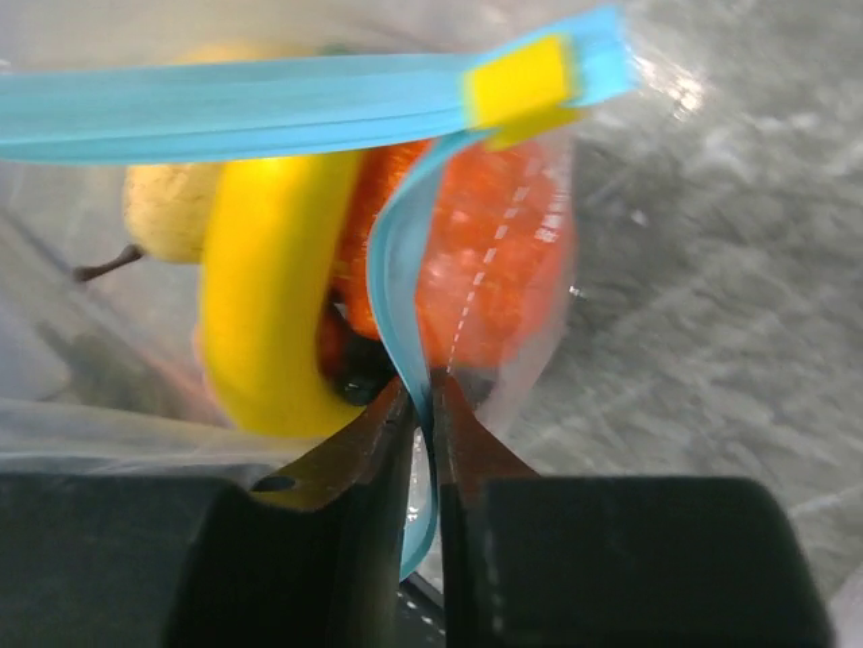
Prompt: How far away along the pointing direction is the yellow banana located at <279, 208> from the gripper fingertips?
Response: Roughly 0.029 m ahead of the tips.

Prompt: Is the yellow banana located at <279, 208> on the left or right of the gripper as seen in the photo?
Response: Easy: left.

